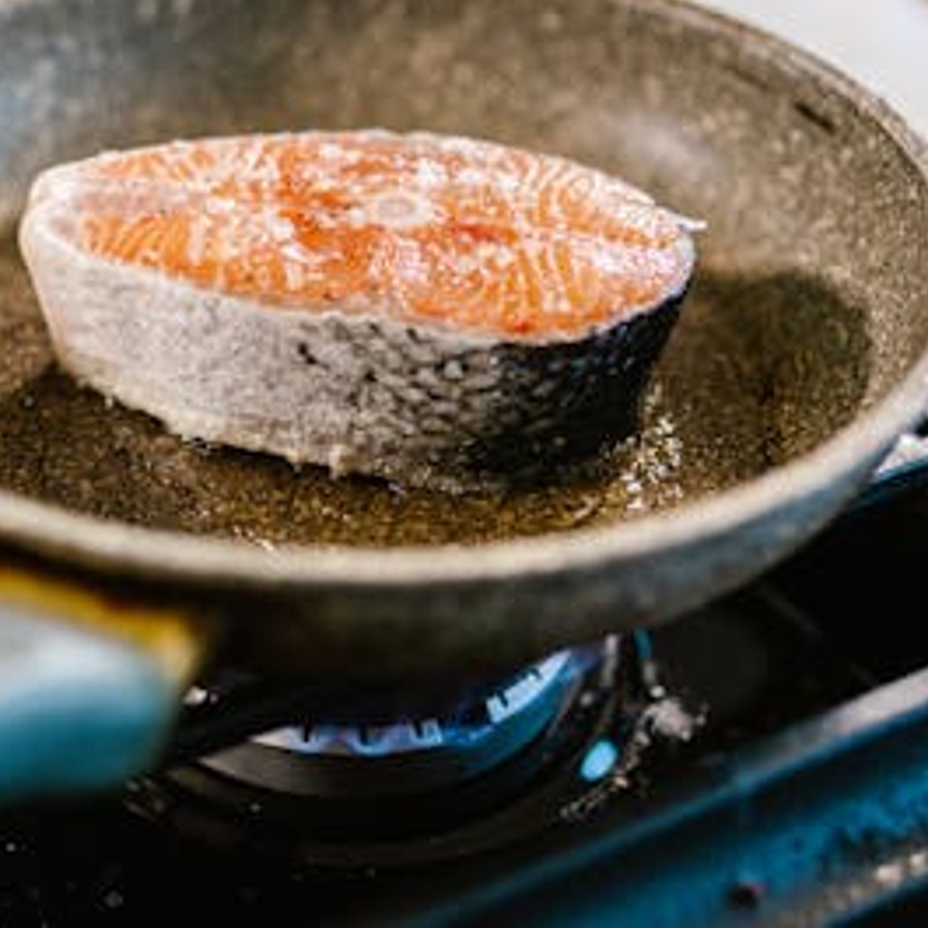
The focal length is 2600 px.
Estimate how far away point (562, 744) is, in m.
0.544
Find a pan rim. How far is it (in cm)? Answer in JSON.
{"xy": [327, 562], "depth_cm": 43.6}
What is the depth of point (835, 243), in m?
0.574
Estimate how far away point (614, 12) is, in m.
0.627
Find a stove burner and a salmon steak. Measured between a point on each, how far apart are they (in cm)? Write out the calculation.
Stove burner: pixel (425, 765), depth ≈ 53.1 cm
Salmon steak: pixel (358, 299), depth ≈ 54.0 cm
Offset in the image plane ≈ 9.6 cm
Depth offset = 54.0 - 53.1 = 0.9 cm
Straight-line distance = sqrt(offset in the image plane^2 + depth offset^2) = sqrt(9.6^2 + 0.9^2) = 9.6 cm
